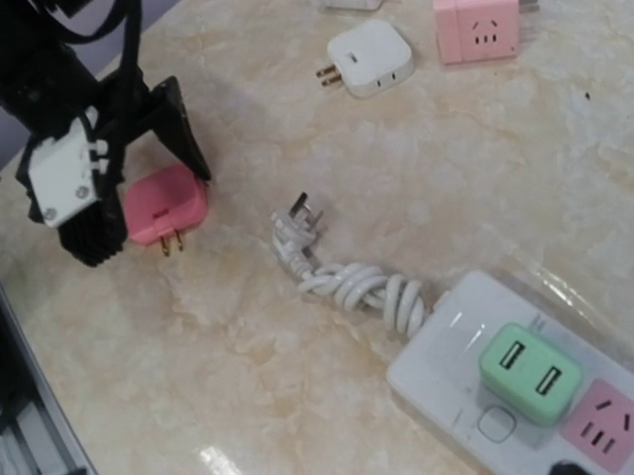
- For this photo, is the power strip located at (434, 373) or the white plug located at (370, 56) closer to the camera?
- The power strip
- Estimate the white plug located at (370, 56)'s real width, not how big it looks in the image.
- 7.3 cm
